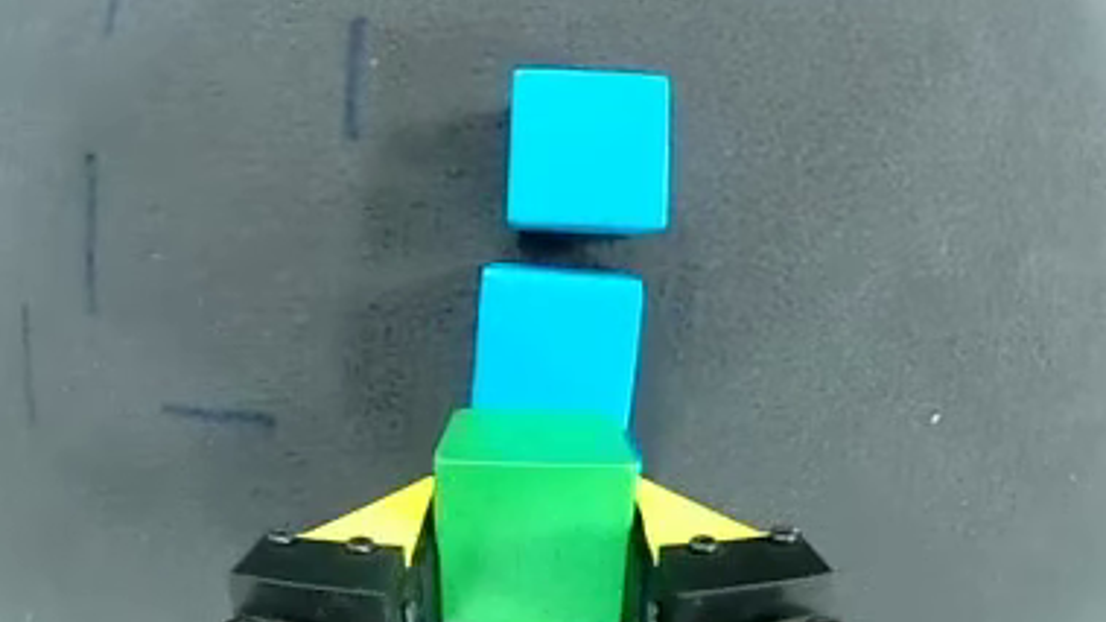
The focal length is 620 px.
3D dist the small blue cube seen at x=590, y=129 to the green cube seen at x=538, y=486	6.4 centimeters
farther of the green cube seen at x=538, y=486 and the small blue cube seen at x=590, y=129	The small blue cube
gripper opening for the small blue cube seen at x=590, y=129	2.9 centimeters
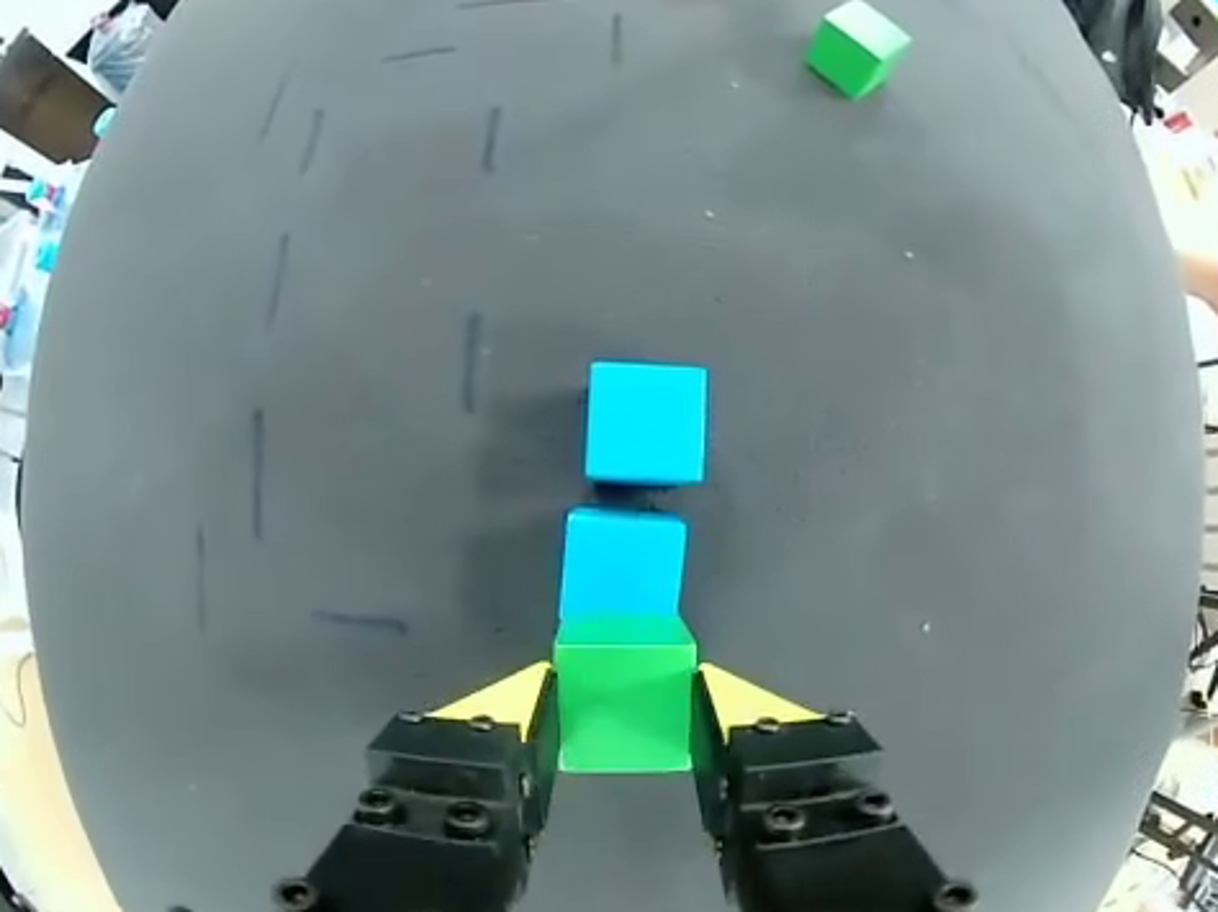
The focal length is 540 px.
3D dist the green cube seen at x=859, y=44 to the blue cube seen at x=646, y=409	17.1 centimeters
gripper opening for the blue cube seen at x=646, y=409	2.9 centimeters
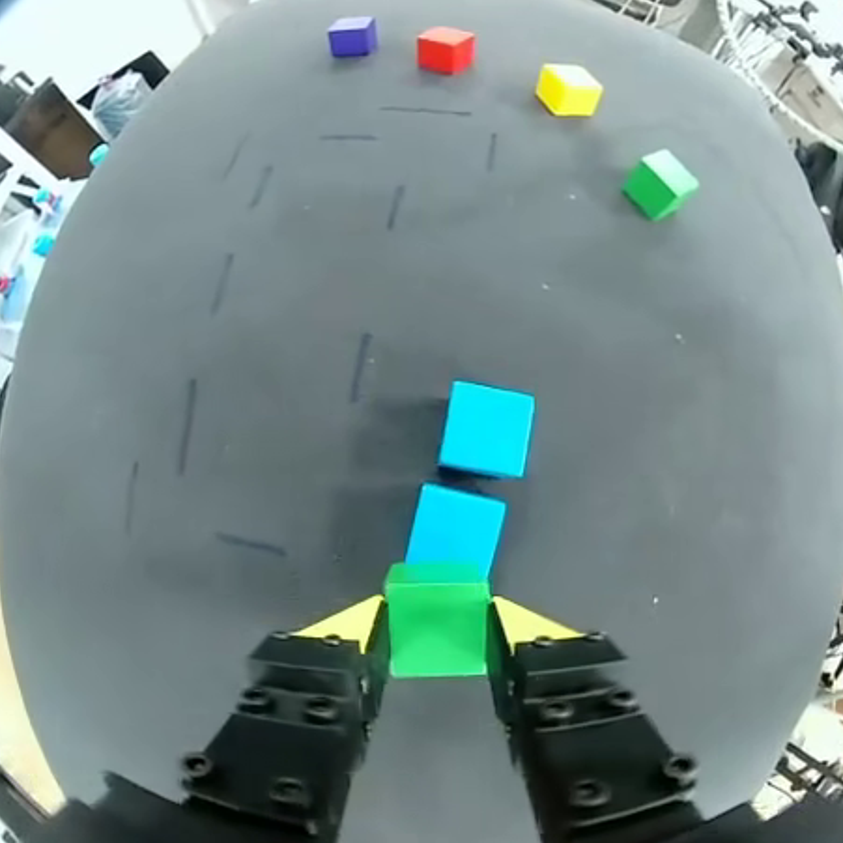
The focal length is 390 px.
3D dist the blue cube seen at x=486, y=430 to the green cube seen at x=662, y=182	17.5 centimeters
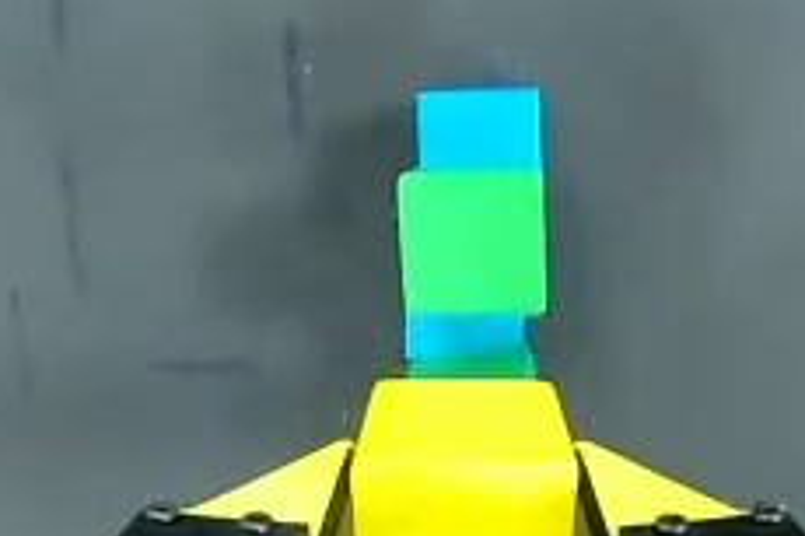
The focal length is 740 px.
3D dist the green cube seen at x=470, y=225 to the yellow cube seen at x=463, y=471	6.4 centimeters
